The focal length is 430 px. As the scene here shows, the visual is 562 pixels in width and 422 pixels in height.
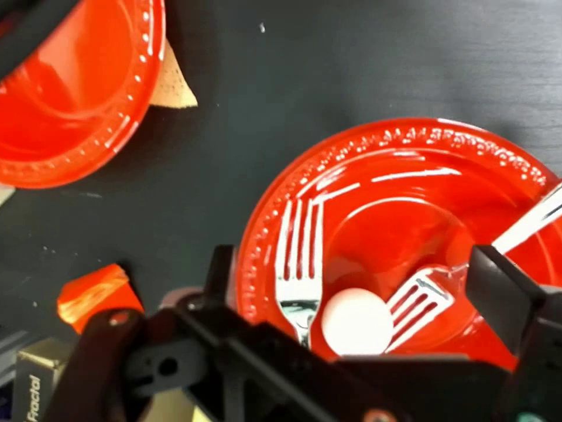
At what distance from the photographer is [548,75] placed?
235 millimetres

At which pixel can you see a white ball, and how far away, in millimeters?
(358, 320), 243 millimeters

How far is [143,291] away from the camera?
29.4 centimetres

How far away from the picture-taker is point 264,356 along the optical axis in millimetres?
88

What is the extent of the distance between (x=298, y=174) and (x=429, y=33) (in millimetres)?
115

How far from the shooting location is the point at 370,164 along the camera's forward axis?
216 millimetres

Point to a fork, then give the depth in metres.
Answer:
[541, 215], 0.181 metres

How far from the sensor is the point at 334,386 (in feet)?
0.255

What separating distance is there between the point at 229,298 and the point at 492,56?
203mm

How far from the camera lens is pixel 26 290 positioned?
31.2cm

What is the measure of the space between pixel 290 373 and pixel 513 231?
0.490 feet

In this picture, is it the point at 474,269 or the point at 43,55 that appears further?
the point at 43,55

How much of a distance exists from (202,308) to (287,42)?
193 mm

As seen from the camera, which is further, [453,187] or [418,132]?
[453,187]

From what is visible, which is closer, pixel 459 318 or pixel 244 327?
pixel 244 327

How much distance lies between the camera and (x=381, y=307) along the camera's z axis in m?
0.242

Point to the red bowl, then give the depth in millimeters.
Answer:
[395,235], 253 millimeters

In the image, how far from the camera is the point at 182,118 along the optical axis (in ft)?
0.898

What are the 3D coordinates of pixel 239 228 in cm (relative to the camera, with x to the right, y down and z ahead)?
(-2.7, 1.2, 27.6)

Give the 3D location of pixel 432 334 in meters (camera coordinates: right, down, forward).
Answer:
(0.090, 0.073, 0.257)
